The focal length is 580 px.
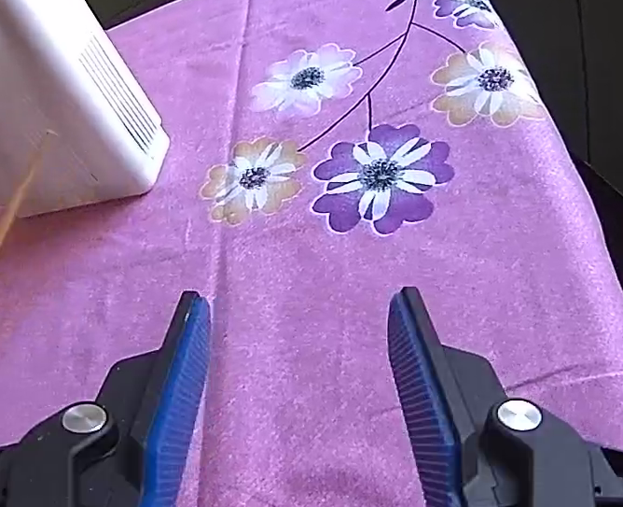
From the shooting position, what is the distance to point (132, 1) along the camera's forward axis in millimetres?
1691

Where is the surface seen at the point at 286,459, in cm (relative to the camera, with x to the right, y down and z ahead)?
(-0.9, 8.0, 21.4)

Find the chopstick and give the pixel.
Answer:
(6,221)

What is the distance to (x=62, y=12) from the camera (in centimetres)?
26.1

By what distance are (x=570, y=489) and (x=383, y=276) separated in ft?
0.593

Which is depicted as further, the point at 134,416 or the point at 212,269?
the point at 212,269

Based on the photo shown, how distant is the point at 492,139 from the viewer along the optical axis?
26.9 cm

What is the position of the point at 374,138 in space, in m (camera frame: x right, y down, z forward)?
(0.034, -0.061, 0.302)

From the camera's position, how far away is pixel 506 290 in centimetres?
22.2

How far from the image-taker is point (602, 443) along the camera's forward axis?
0.566 ft

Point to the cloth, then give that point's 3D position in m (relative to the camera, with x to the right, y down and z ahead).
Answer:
(344, 395), at (0.013, 0.056, 0.222)

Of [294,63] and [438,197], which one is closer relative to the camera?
[438,197]

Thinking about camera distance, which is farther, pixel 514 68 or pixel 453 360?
pixel 514 68

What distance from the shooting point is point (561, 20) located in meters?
0.787

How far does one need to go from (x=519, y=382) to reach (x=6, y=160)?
31.7 cm

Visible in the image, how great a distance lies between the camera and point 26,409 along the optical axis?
0.273m

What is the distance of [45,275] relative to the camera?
33.4cm

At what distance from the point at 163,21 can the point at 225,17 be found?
0.085m

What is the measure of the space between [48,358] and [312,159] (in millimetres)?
183

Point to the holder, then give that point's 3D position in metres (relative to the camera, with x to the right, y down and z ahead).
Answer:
(26, 96), at (-0.157, -0.082, 0.280)
